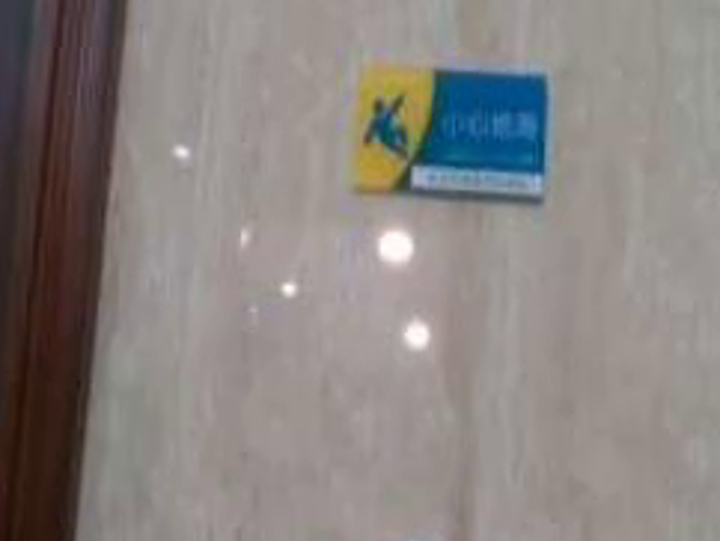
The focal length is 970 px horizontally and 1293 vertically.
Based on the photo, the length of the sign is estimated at 4.8 inches.
